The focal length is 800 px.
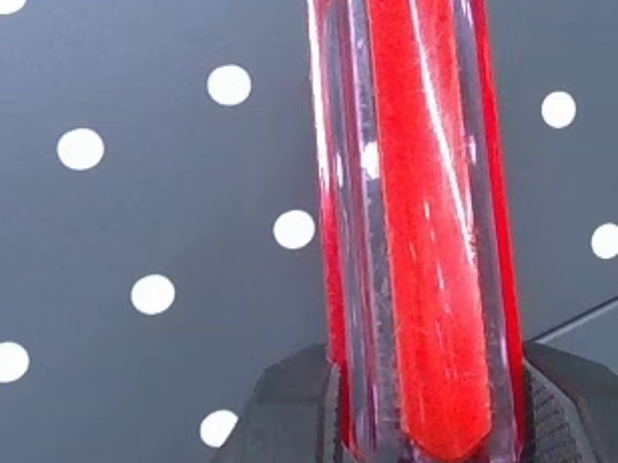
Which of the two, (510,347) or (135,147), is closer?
(510,347)

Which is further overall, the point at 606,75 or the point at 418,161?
the point at 606,75

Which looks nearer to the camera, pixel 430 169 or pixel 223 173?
pixel 430 169

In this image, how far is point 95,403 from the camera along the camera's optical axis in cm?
12.8

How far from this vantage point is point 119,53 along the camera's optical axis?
12.9 cm

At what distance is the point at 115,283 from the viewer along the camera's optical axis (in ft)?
0.422

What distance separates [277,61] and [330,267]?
1.91 inches

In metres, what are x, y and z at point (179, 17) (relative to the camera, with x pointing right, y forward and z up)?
(-0.020, 0.131, 0.034)

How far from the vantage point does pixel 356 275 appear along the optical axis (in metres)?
0.091

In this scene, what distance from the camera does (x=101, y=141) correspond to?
0.422ft

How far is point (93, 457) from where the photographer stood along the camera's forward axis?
128 millimetres

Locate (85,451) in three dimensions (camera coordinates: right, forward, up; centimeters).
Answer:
(-3.6, 12.7, -3.6)

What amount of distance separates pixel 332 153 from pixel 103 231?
0.158ft

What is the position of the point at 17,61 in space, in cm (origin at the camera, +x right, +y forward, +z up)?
(-4.4, 12.7, 2.6)

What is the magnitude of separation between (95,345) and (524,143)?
0.080 m

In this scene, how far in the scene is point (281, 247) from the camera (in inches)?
5.22

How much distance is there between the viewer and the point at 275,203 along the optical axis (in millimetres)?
133

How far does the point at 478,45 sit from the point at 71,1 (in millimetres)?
67

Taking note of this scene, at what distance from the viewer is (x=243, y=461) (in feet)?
0.233

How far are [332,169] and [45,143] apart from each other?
5.3 centimetres

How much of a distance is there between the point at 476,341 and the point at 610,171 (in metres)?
0.072
